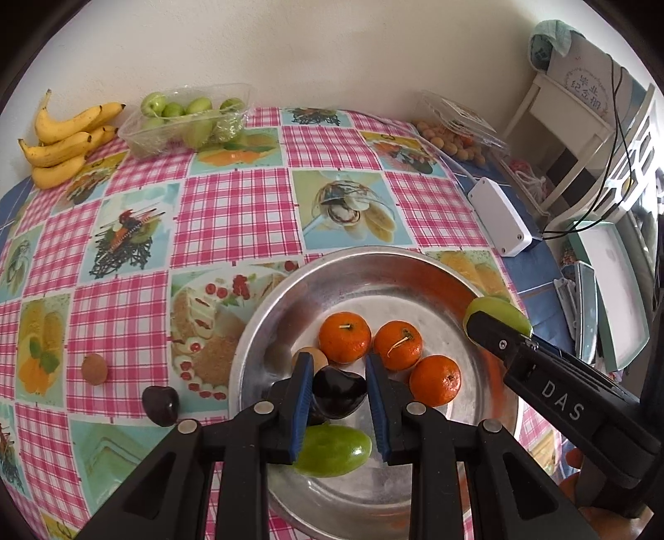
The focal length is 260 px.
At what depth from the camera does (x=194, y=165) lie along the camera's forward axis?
24.6cm

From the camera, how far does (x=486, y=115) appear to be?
0.402m

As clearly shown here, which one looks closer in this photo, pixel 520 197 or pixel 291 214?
pixel 291 214

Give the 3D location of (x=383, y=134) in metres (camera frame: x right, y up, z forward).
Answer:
(0.080, 0.270, 0.370)

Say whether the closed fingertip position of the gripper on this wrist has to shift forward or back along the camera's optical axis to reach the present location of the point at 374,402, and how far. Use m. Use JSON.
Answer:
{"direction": "back", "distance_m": 0.044}

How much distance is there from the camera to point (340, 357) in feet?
0.555

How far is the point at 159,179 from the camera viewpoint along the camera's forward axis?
227 mm

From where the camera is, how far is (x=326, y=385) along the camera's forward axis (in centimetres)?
10.9

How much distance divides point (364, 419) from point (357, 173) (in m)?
0.269

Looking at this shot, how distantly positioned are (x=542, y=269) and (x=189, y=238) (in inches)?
18.94

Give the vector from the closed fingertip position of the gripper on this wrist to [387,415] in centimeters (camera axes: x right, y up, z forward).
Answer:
(1.7, -0.5, -5.6)

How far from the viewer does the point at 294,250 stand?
0.223 metres

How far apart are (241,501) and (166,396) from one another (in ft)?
0.429

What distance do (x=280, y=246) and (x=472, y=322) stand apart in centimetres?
16.8

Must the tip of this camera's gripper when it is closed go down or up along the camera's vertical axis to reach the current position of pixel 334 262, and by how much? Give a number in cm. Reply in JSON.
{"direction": "up", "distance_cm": 5.7}

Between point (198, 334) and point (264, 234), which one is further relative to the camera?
point (264, 234)

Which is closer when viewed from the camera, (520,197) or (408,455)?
(408,455)

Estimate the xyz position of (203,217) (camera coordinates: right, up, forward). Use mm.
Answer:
(-131, 74, 219)

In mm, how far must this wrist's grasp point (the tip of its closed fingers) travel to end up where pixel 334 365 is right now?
53

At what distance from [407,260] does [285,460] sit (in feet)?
0.590

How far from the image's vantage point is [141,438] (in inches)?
4.89

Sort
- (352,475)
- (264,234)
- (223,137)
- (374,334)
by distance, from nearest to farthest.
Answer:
(352,475)
(374,334)
(264,234)
(223,137)

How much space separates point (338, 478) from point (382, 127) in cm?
48.8

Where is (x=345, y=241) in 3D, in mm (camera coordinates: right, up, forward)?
(9, 49, 240)

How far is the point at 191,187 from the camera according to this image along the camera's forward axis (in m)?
0.232

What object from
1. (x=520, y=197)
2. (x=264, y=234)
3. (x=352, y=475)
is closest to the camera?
(x=352, y=475)

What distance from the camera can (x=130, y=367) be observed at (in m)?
0.146
